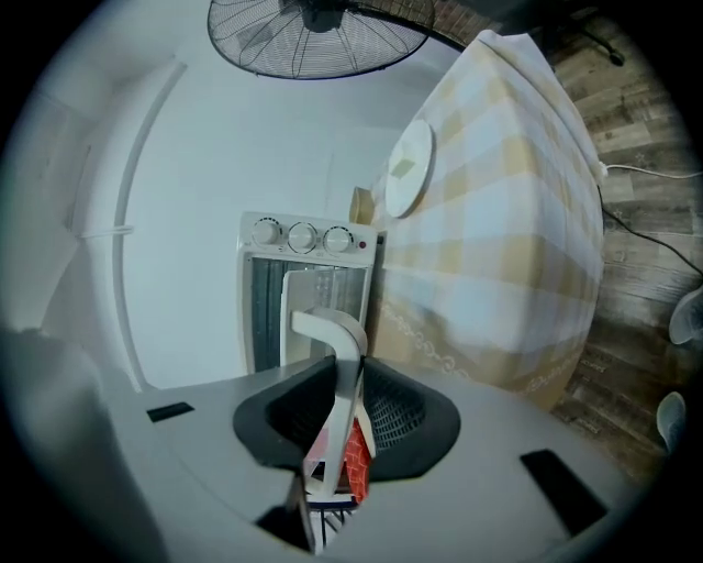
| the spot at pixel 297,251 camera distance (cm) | 27.9 |
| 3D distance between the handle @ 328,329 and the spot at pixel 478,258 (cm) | 11.9 |
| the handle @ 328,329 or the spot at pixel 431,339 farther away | spot at pixel 431,339 |
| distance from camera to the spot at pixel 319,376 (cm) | 8.4 |
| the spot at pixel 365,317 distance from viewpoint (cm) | 32.8 |
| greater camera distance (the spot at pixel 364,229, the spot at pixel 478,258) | spot at pixel 364,229 |
